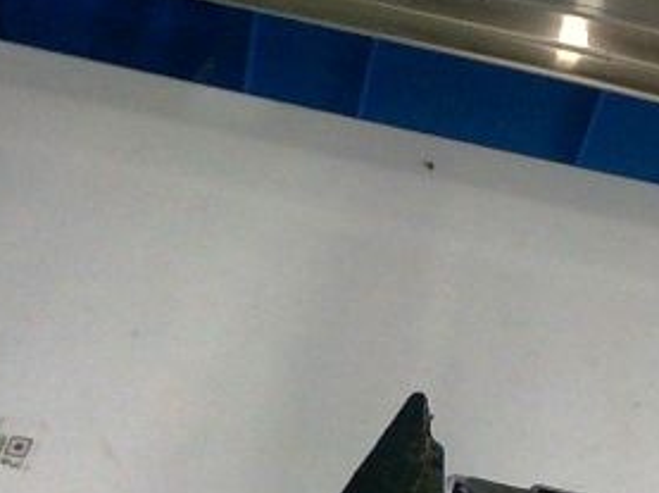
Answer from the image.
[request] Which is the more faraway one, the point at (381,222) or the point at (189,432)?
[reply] The point at (381,222) is further away.
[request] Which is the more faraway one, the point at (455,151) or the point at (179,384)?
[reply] The point at (455,151) is further away.
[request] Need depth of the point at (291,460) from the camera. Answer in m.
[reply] Close to 0.375 m.
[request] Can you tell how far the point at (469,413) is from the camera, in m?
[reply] It's about 0.394 m away.
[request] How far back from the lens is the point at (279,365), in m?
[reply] That's 0.406 m.
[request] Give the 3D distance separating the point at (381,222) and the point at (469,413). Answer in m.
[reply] Somewhere around 0.113 m.
